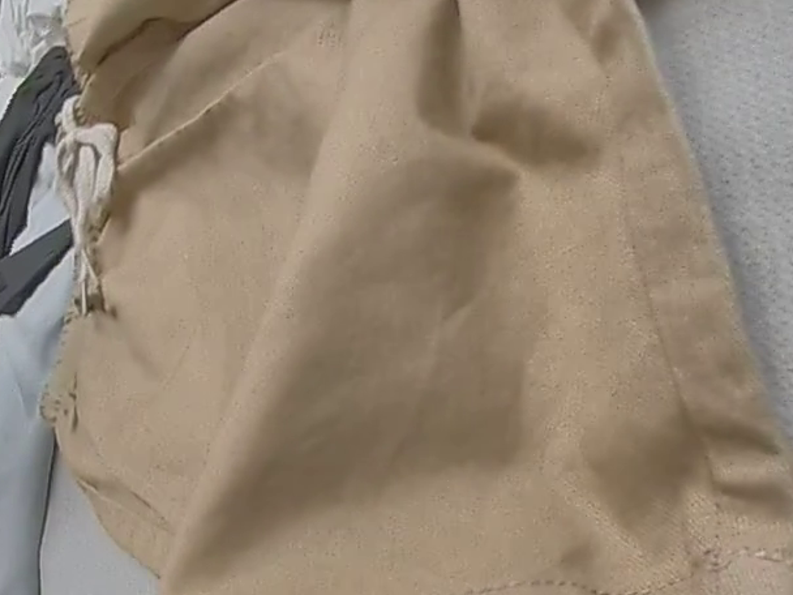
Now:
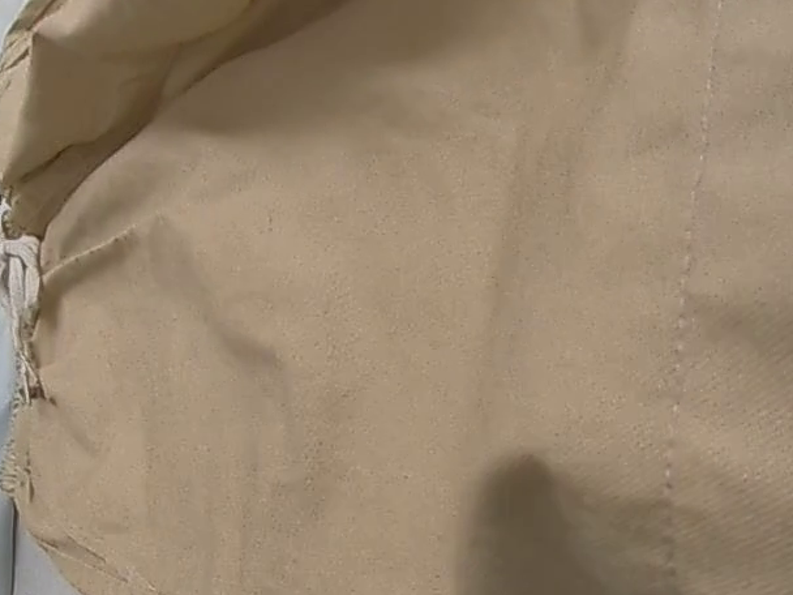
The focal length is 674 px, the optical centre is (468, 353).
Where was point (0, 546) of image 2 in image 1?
[34, 480]
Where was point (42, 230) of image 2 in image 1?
[123, 115]
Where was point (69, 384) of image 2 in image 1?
[137, 292]
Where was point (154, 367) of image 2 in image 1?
[249, 269]
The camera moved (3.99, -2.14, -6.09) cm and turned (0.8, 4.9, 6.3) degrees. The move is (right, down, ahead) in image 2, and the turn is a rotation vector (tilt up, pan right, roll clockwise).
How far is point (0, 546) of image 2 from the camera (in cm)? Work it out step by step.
Same point in image 1: (34, 480)
Lens distortion: too large to triangulate
Estimated depth ≈ 40.0 cm
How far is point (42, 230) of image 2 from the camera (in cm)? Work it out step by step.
Same point in image 1: (123, 115)
Lens distortion: too large to triangulate
Estimated depth ≈ 34.1 cm
